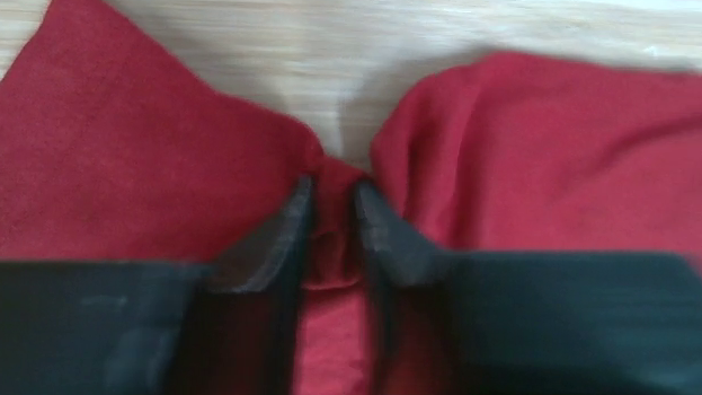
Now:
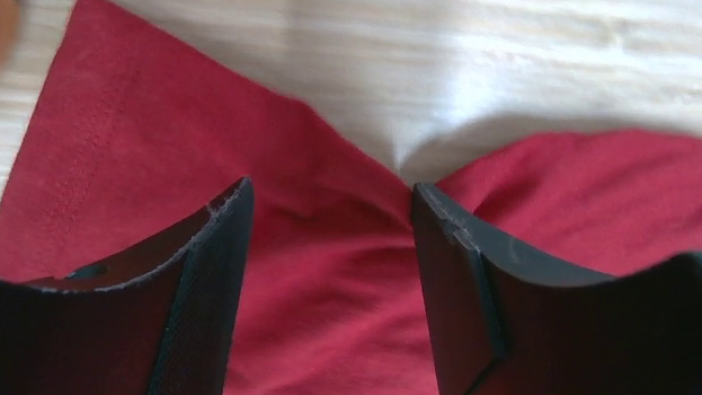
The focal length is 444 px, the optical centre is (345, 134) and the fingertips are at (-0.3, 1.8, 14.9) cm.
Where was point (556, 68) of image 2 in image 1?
[427, 4]
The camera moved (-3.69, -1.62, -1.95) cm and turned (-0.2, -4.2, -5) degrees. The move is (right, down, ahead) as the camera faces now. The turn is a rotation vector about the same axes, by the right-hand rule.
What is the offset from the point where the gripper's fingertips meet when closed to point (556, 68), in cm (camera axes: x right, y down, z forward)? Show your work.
Match in image 1: (427, 4)
Lens distortion: small
Corrected for the turn = (427, 4) rotated by (0.2, 4.2, 5) degrees = (473, 9)
Disparity in x = 473 - 556 = -83 px
Pixels from centre = 473 - 345 = 128 px
Depth = (focal length × move right - pixels from centre × move ahead) / disparity = (444 × (-3.69) - 128 × (-1.95)) / (-83) = (-1638.36 - (-249.6)) / (-83) = -1388.76 / (-83) = 16.7 cm
Right of the camera = (x - centre x) × depth / focal length = (556 - 345) × 16.7 / 444 = 7.9 cm
Down from the camera = (y - centre y) × depth / focal length = (68 - 134) × 16.7 / 444 = -2.5 cm
Offset = (right, down, depth) - fingertips = (7.9, -2.5, 16.7) - (-0.3, 1.8, 14.9) = (8.2, -4.3, 1.8) cm
Between the fingers? no
